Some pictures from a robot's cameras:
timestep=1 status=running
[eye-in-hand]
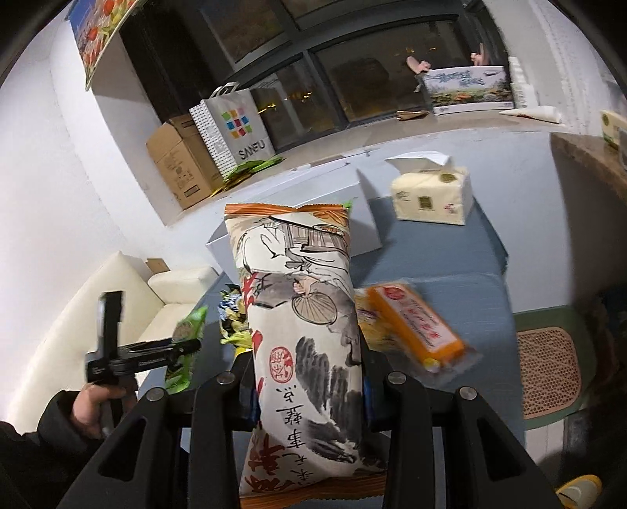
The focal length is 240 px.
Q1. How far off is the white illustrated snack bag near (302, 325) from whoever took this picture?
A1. 3.4 inches.

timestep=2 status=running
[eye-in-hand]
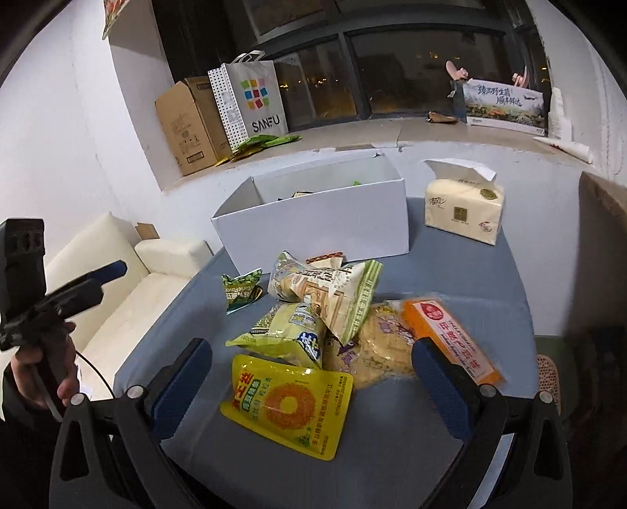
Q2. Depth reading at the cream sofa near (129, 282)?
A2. 41.0 inches.

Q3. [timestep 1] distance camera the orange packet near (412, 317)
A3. 9.3 inches.

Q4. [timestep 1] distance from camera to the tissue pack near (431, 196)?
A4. 13.3 inches.

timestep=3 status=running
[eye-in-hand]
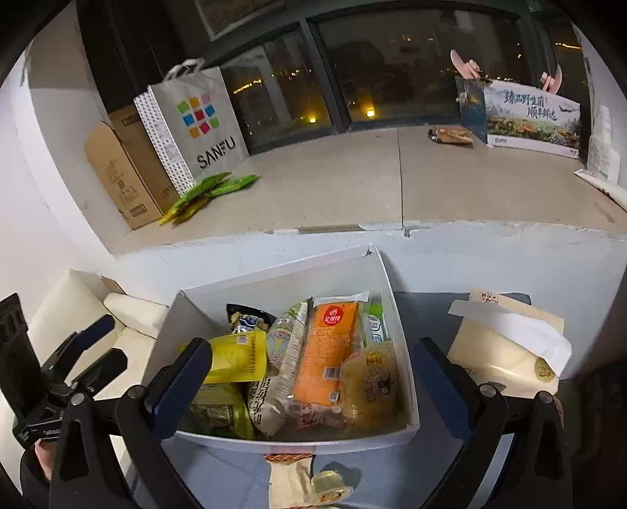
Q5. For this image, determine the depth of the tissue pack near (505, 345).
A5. 6.3 inches.

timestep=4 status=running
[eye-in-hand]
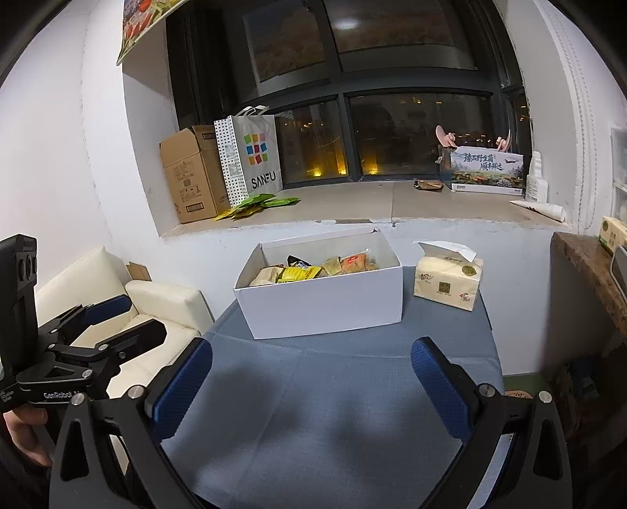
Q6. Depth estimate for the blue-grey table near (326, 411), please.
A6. 11.4 inches.

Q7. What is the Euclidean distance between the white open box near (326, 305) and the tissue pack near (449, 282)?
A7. 9.2 inches.

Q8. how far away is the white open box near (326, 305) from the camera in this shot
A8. 15.6 inches.

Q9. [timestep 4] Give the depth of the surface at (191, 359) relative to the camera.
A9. 3.4 inches.

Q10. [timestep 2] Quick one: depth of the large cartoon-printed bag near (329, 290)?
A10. 8.3 inches.

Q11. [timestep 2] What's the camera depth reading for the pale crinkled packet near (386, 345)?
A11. 7.6 inches.

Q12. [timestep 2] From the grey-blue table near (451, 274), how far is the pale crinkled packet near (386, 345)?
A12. 6.5 inches.

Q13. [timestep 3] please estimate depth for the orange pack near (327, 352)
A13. 9.8 inches.

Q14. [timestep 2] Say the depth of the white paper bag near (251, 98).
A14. 30.1 inches.

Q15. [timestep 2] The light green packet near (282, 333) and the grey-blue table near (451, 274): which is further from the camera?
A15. The grey-blue table.

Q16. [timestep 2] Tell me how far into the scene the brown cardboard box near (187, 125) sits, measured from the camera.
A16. 28.3 inches.

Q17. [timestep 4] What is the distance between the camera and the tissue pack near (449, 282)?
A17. 15.5 inches.

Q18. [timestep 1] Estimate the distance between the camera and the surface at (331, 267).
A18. 4.0 inches.

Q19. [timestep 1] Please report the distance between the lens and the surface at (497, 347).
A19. 7.0 inches.

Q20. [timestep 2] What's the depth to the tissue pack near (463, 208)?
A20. 12.0 inches.

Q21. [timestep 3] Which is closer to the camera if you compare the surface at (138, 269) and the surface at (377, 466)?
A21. The surface at (377, 466).

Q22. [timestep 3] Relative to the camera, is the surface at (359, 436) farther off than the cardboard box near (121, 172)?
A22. No.

